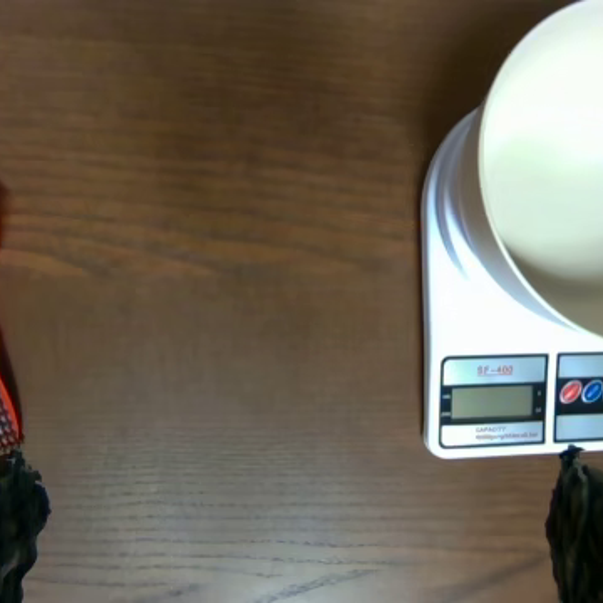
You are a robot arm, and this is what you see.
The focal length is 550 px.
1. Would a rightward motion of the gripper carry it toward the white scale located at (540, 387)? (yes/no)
Yes.
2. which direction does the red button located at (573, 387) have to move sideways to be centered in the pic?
Left.
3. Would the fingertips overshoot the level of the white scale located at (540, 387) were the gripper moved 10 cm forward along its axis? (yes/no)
No.
